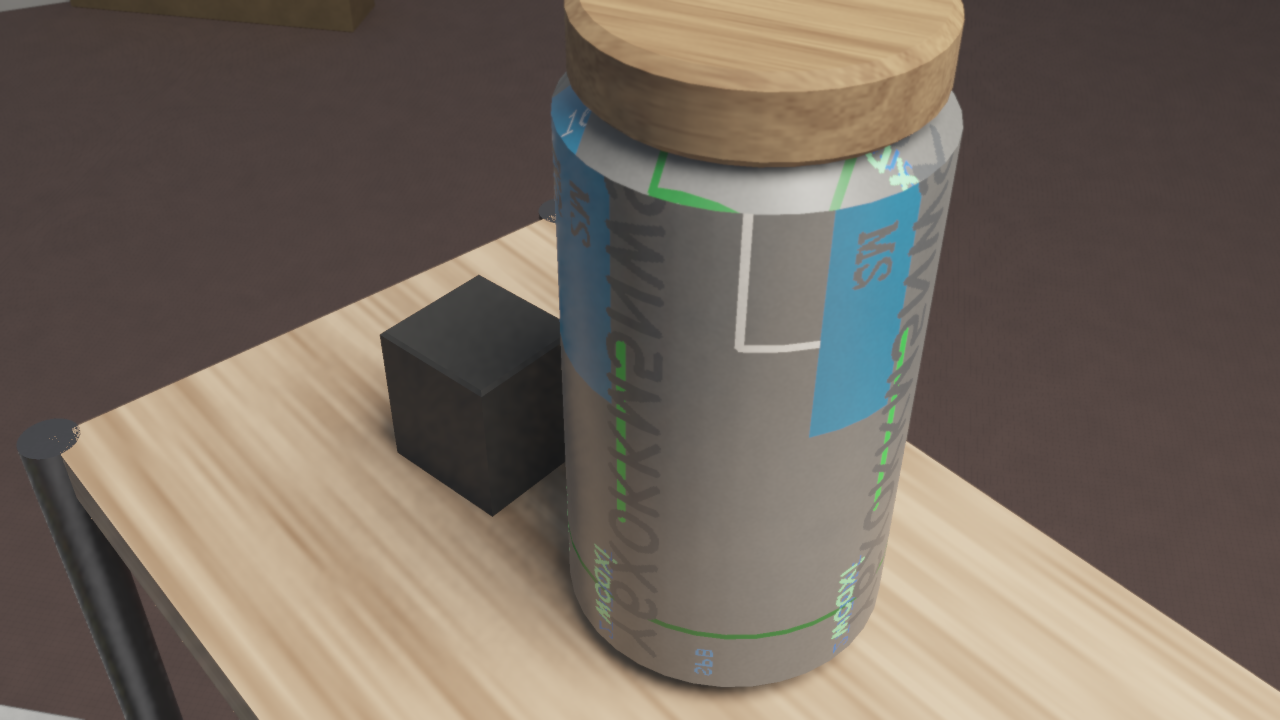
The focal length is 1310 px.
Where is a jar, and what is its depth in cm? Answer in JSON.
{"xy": [744, 313], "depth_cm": 19.9}
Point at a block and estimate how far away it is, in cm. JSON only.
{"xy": [478, 392], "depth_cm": 27.7}
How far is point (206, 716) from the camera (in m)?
1.636
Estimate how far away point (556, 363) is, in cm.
29.2
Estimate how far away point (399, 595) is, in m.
0.282
